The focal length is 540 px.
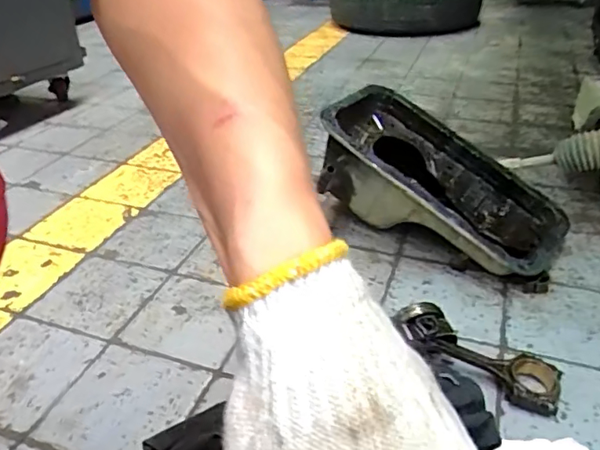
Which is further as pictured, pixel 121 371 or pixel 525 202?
pixel 525 202

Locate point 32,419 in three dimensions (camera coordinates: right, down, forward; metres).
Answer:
(-0.296, 0.215, 0.583)

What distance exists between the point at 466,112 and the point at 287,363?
4.287 feet

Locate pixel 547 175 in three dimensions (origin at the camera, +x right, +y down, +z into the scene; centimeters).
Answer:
(46.7, -9.4, 104.7)

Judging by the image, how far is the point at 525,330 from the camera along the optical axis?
0.695 m

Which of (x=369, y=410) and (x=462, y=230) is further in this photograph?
(x=462, y=230)

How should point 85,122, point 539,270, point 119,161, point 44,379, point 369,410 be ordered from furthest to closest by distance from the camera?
point 85,122, point 119,161, point 539,270, point 44,379, point 369,410

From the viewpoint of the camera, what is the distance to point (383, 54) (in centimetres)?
191.0

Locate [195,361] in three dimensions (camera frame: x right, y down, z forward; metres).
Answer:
(-0.128, 0.168, 0.656)

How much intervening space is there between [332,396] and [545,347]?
23.01 inches

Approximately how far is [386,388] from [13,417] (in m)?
0.561

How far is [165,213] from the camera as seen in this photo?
97.6 cm

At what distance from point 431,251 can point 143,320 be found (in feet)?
1.460

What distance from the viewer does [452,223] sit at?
0.779 metres

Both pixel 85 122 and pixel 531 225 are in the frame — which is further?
pixel 85 122

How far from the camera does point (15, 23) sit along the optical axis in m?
1.335

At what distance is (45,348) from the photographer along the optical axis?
2.218 feet

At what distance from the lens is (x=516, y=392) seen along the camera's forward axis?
1.925 feet

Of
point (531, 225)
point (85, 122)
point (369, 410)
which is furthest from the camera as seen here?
point (85, 122)

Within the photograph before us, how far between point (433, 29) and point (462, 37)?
7.58 inches

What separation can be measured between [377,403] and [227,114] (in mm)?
120

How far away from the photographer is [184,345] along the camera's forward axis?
2.242 ft

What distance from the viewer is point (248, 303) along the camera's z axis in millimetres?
179
